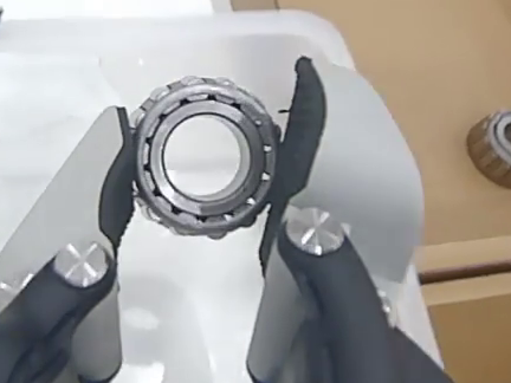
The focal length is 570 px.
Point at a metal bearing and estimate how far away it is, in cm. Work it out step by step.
Location: (168, 108)
Edges: (194, 234), (212, 78)
Size in pixels = √((212 - 194)² + (234 - 78)²) = 157 px
Physical size ≈ 3.4 cm
Distance = focal length × physical size / size in pixels = 570 × 3.4 / 157 = 12.3 cm
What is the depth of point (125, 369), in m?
0.220
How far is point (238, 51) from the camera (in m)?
0.196
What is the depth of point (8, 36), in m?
0.184
